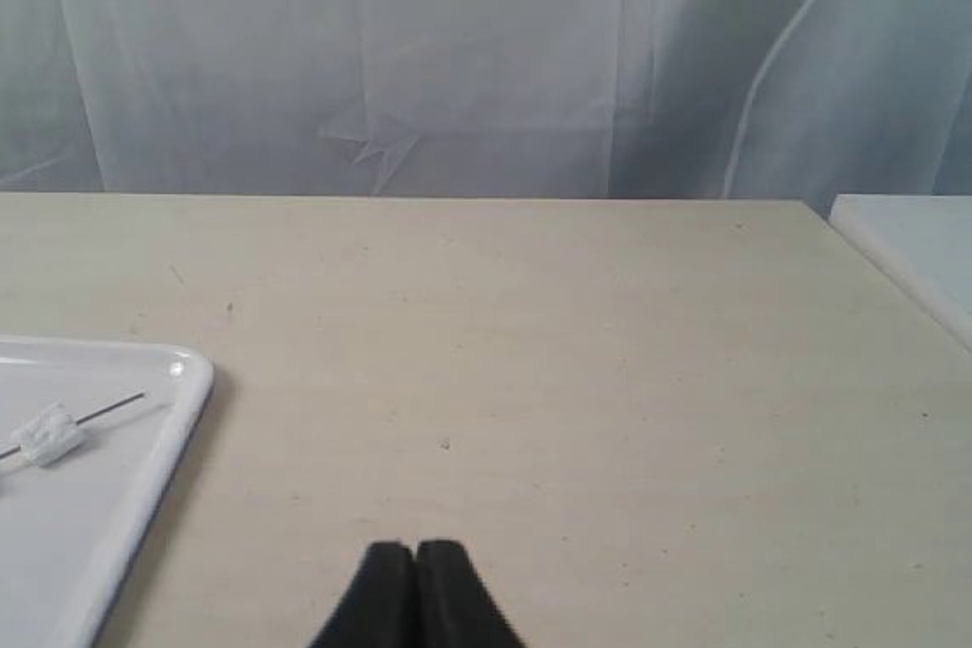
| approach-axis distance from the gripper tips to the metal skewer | 0.26 m. |
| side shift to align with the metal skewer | Left by 0.19 m. |
